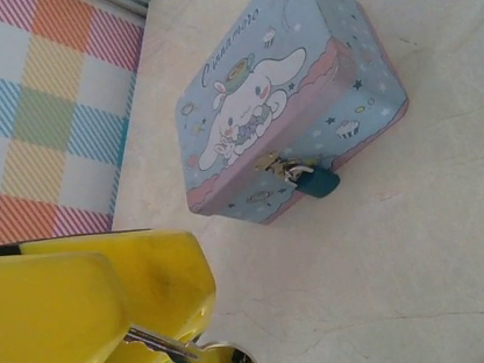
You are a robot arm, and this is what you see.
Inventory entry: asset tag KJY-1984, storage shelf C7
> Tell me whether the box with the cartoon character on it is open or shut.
The box is shut.
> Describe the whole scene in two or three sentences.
A pale blue and pink Cinnamoroll box with a lock on its front sits on a light, marble-like surface. A colourful checked material is at the upper left, and yellow gripper parts show at the lower left.
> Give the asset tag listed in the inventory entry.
KJY-1984
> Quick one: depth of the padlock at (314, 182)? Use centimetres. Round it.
34
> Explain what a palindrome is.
A palindrome is a word or phrase that reads the same forwards and backwards, such as "level".
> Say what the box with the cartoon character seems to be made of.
Painted metal, probably tin
